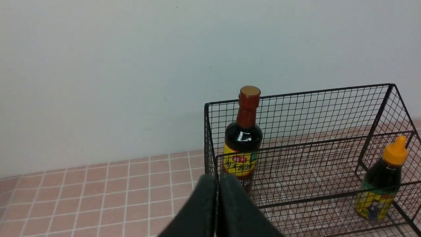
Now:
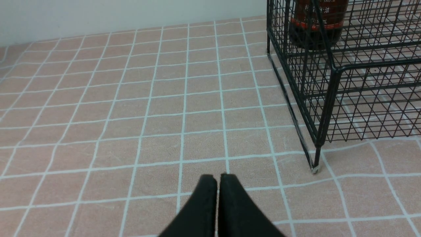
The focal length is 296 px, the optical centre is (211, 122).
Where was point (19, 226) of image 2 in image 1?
out of view
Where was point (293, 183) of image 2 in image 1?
out of view
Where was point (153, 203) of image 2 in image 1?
out of view
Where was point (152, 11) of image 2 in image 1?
[121, 151]
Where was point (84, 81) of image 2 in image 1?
[70, 224]
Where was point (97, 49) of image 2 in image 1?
[77, 187]
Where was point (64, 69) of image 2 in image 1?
[53, 210]
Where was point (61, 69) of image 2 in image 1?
[51, 210]
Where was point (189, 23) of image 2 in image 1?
[149, 156]
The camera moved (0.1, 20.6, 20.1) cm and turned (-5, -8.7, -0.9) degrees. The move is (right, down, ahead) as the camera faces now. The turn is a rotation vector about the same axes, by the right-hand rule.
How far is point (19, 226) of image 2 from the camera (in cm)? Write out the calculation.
Same point in image 1: out of view, so can't triangulate
Depth by eye ~ 26.7 cm
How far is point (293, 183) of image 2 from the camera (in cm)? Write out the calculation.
Same point in image 1: out of view, so can't triangulate
Depth by eye ~ 28.1 cm
